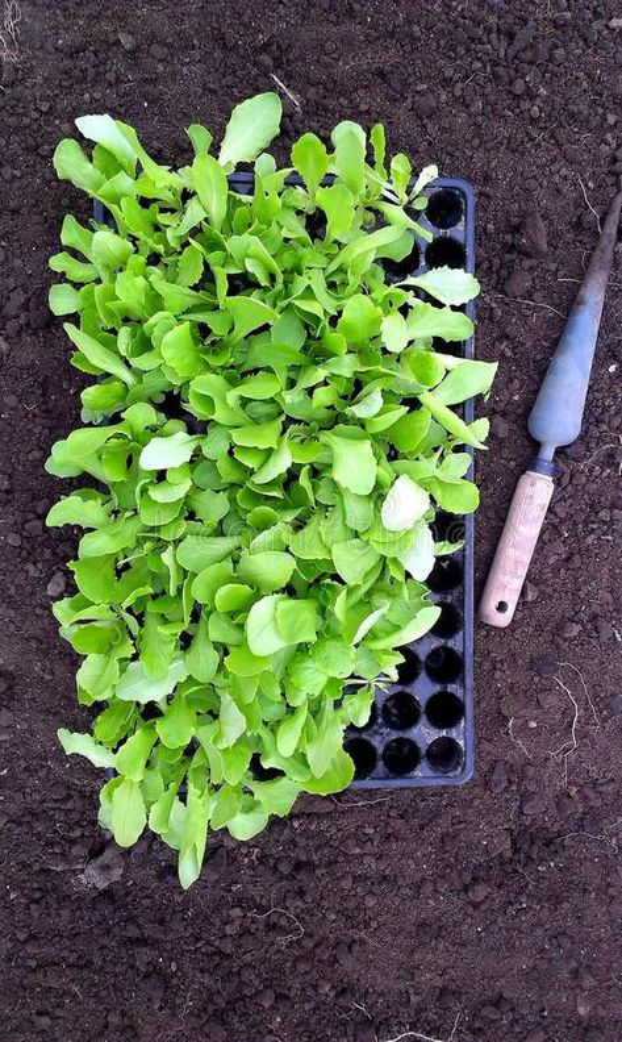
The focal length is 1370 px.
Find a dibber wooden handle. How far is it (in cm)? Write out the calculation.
Pixel: (516, 549)
Edge pixels: (491, 625), (539, 474)
Size in pixels = sqrt((539 - 491)^2 + (625 - 474)^2) = 158 px
True size: about 14.8 cm
Distance = focal length * true size / size in pixels = 1370 * 14.8 / 158 = 128.3 cm
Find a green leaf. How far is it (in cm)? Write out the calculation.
Pixel: (211, 187)
Edge pixels: (203, 153), (218, 230)
Size in pixels = sqrt((218 - 203)^2 + (230 - 153)^2) = 78 px
True size: about 5.8 cm
Distance = focal length * true size / size in pixels = 1370 * 5.8 / 78 = 101.9 cm
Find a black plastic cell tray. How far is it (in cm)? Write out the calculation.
Pixel: (442, 658)
Edge pixels: (426, 190), (426, 784)
Size in pixels = 784 - 190 = 594 px
True size: about 52.4 cm
Distance = focal length * true size / size in pixels = 1370 * 52.4 / 594 = 120.9 cm
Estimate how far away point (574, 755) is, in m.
1.341
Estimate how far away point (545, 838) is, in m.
1.340
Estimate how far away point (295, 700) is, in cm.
100.6
